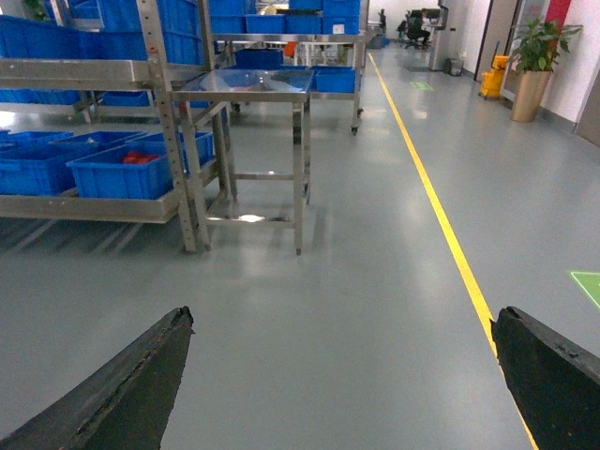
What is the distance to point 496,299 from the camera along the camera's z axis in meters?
1.60

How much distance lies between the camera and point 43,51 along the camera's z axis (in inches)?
61.03

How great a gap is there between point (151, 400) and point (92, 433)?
0.060ft

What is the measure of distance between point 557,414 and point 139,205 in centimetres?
170.5

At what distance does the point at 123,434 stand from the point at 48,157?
2.39 meters

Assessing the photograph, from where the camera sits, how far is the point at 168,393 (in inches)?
3.42

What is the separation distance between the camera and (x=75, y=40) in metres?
1.74

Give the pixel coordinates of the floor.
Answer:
(355, 309)

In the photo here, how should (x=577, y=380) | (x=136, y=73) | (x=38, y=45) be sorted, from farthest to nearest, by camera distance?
(x=38, y=45) > (x=136, y=73) > (x=577, y=380)

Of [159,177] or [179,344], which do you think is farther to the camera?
[159,177]

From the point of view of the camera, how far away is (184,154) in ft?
5.46

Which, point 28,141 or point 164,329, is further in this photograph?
point 28,141

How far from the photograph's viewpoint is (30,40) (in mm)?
1485

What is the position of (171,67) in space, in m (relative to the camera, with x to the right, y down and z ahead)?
(-0.573, -0.706, 1.596)

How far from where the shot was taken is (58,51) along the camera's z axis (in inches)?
64.19

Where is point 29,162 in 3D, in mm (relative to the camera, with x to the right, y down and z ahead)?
(-1184, -304, 1606)

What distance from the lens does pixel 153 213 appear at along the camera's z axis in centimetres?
160.7
